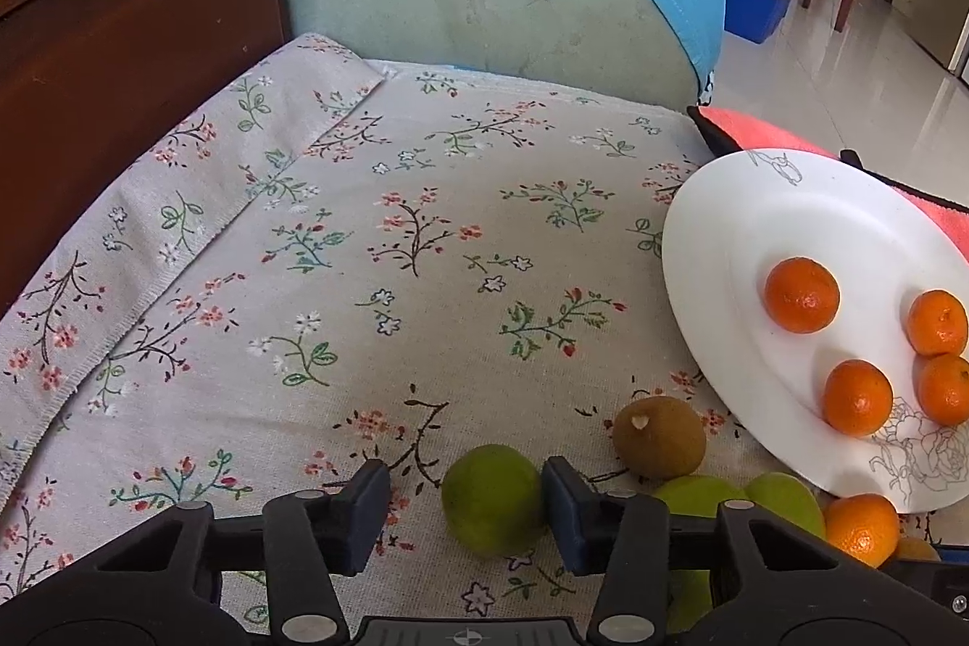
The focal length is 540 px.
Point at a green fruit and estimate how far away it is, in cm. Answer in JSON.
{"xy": [491, 492], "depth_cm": 14.4}
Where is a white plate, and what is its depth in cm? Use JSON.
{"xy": [752, 211], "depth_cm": 24.2}
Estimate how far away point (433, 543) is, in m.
0.16
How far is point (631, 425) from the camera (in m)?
0.17
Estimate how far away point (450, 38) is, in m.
0.35
